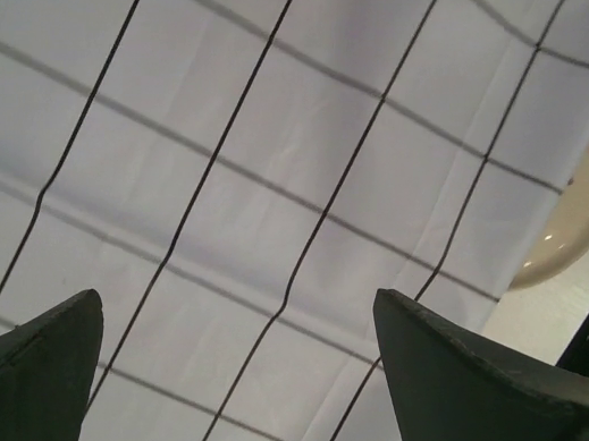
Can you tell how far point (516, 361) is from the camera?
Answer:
9.2cm
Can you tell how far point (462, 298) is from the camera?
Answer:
35.0cm
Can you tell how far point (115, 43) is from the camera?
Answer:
27.6cm
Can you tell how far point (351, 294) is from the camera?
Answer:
33.1cm
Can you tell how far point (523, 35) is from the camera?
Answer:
32.8cm
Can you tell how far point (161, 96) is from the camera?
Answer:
28.7cm
